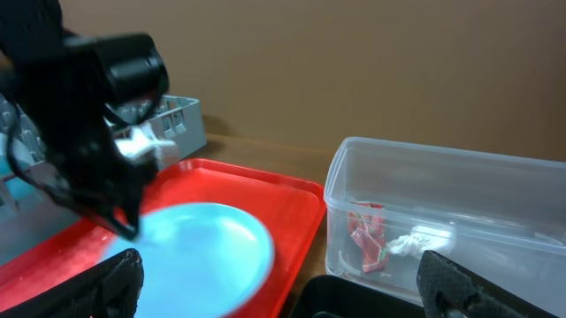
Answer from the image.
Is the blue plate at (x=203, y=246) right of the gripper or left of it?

left

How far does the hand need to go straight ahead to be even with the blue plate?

20.7 cm

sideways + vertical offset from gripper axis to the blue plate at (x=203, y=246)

9.7 cm to the left; 17.7 cm down

